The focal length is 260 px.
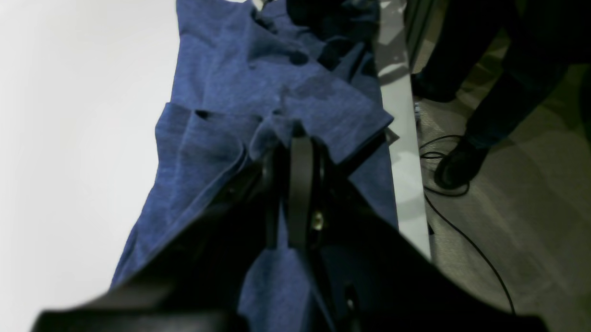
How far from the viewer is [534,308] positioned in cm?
73.2

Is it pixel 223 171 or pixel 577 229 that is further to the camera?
pixel 577 229

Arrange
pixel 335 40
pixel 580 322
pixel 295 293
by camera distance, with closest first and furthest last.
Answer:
pixel 295 293, pixel 335 40, pixel 580 322

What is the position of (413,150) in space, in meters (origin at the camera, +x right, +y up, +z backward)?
(0.093, 0.012, -0.206)

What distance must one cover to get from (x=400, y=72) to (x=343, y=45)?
0.193 feet

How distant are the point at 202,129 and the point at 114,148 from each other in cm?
14.3

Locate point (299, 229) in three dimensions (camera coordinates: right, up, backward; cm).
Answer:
(0.1, -2.3, -9.3)

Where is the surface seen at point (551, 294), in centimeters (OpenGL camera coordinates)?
(75.0, -37.7, -73.7)

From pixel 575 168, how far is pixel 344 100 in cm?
111.9

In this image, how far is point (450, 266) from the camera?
2.651 feet

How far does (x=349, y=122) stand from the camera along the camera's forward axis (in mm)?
197

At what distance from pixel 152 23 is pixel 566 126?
129.3 centimetres

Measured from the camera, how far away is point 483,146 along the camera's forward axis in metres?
0.84

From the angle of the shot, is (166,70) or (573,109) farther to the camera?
(573,109)

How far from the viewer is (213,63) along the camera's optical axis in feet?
0.84

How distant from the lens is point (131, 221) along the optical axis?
0.22 metres

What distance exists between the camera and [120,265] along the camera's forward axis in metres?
0.20

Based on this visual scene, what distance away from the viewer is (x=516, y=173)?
2.893 feet

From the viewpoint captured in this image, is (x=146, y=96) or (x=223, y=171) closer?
(x=223, y=171)

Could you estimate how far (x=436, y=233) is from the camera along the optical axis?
853 mm

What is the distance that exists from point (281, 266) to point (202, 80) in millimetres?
197

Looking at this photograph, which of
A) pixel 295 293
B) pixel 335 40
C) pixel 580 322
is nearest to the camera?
pixel 295 293

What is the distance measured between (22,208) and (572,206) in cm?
128.7
